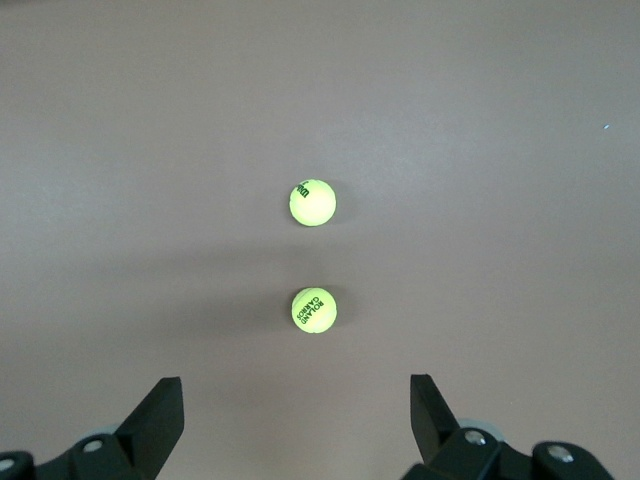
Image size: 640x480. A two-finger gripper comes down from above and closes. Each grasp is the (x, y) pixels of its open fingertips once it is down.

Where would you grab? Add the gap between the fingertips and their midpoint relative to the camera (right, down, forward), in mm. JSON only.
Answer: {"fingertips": [[295, 178], [329, 226]], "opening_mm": 86, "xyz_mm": [-14, -57, 568]}

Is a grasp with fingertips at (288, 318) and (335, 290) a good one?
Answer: Yes

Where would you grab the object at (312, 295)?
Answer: [[285, 306], [341, 310]]

